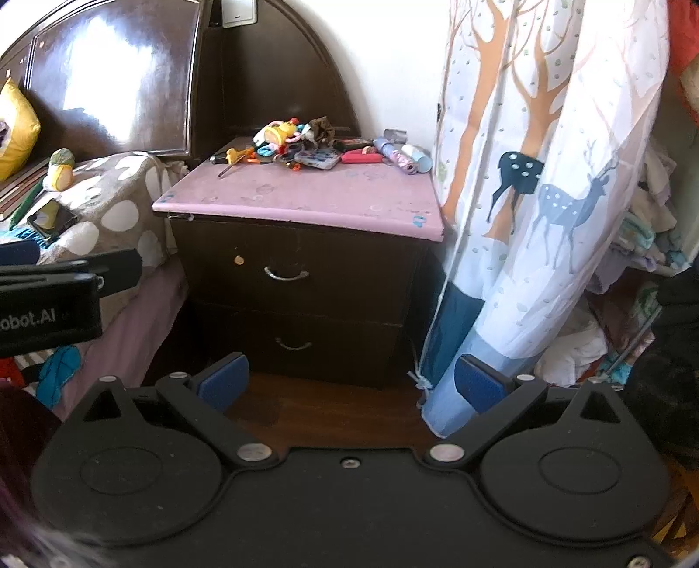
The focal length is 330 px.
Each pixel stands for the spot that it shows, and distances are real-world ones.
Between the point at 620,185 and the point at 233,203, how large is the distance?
1.632 feet

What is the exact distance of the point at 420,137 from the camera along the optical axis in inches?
28.27

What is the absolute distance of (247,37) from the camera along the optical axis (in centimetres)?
55.2

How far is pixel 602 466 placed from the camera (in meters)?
0.042

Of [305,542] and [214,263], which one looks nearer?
[305,542]

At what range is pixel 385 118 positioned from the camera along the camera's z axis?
699mm

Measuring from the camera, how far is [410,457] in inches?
2.22

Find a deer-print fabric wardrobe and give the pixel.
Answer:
(546, 175)

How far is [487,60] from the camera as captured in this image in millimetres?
301

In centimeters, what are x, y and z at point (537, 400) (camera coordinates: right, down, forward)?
(5.0, 3.0, 7.4)

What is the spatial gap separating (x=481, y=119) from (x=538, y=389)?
1.224 ft

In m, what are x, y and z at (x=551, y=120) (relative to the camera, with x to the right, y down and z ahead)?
(0.220, -0.186, 0.279)

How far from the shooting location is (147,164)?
0.539 metres

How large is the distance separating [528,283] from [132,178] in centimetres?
68.2

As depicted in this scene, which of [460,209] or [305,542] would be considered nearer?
[305,542]

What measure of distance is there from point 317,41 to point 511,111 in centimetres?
49.4

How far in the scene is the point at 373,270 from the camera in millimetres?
508

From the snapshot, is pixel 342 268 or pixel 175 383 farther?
pixel 342 268
